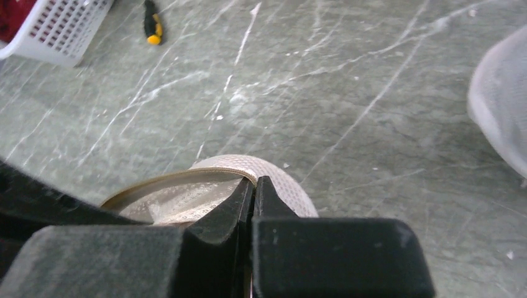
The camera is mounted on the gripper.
fingertips nearer the small screwdriver @ (152, 23) or the white plastic lattice basket @ (53, 36):
the small screwdriver
